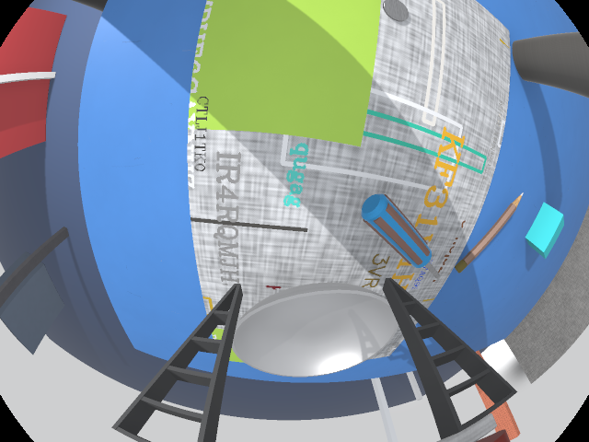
The lateral and vertical move bringing the gripper in line with the coin is 0.059 metres right and 0.162 metres up.
The axial distance from the jaws to the pencil is 0.065 metres.
Moving straight along its axis, the tool tip reaches the level of the screwdriver after 0.043 metres.
